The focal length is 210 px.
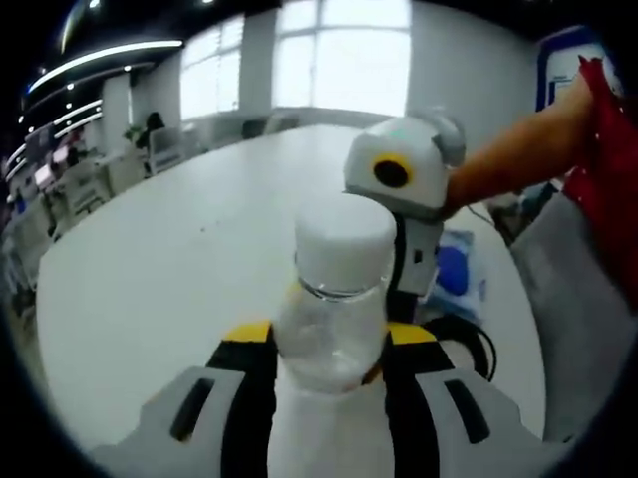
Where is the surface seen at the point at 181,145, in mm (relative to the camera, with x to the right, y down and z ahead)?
(-1814, -1098, 2005)

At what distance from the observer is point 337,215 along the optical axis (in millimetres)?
67

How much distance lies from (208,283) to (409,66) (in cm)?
265.4

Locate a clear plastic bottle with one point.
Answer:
(334, 310)

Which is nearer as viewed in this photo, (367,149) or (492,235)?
(367,149)

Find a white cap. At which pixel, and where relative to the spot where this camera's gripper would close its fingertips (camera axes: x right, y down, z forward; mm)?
(344, 244), offset (7, -48, -65)

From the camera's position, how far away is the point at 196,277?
0.254 meters

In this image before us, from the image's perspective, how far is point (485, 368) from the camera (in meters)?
0.146

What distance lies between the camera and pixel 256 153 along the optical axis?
0.816 metres

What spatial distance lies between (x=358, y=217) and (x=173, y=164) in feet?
9.220

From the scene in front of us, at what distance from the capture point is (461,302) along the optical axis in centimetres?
23.2

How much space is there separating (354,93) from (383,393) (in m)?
2.706

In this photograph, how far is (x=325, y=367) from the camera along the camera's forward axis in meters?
0.077

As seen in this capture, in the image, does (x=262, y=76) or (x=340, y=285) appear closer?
(x=340, y=285)

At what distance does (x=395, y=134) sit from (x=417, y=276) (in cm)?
9.5

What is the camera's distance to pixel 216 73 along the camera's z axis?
2397 mm

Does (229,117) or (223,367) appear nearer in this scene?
(223,367)

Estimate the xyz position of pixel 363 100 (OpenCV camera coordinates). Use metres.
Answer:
(0.421, -1.597, 2.136)

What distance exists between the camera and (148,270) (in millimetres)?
246
